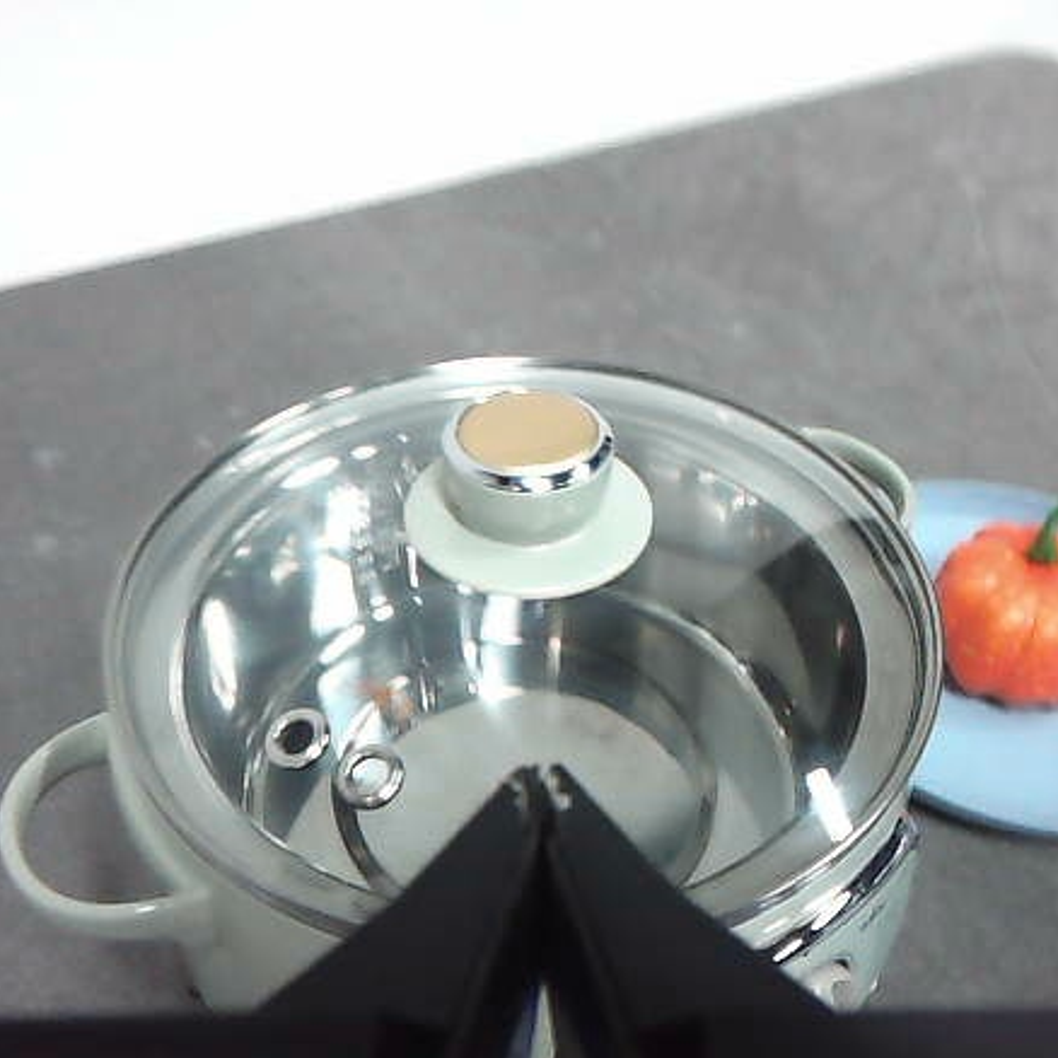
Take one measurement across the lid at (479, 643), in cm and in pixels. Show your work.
Real size ≈ 23.5 cm
Endpoints: (107, 650), (935, 635)
Size in the image = sqrt((935 - 107)^2 + (650 - 635)^2) = 828 px
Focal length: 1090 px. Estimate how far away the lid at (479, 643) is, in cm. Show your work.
Depth = focal length * real size / size in the image = 1090 * 23.5 / 828 = 30.9 cm
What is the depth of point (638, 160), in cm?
87.3
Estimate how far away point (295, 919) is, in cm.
25.2
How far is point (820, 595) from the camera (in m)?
0.360
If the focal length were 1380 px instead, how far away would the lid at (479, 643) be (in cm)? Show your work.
Depth = focal length * real size / size in the image = 1380 * 23.5 / 828 = 39.2 cm
